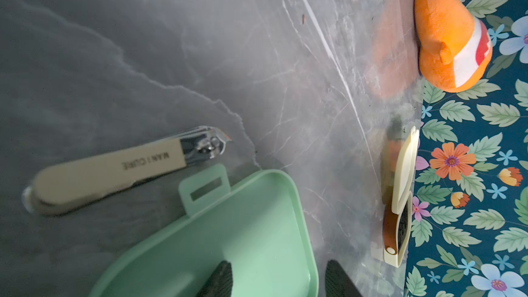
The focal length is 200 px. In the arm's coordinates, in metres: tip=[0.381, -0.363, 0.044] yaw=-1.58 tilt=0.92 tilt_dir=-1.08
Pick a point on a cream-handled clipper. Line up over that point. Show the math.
Cream-handled clipper: pixel (126, 167)
Spot straight below the gripper: (246, 250)
Error right in the image: about -0.051 m
Error up in the image: about 0.049 m
Image right, in the arm's axes = (cos(yaw), sin(yaw)) = (cos(-1.58), sin(-1.58)) = (-0.009, -1.000)
Image up, in the arm's axes = (-sin(yaw), cos(yaw)) = (1.000, -0.009)
Move = error right * image right + error up * image up = -0.051 * (-0.009, -1.000) + 0.049 * (1.000, -0.009) = (0.049, 0.051) m
Goal = tip + move = (0.381, -0.363) + (0.049, 0.051) = (0.430, -0.312) m
Length of the move = sqrt(0.049^2 + 0.051^2) = 0.071 m
Already lined up (within 0.02 m)? 0.071 >= 0.02, so no
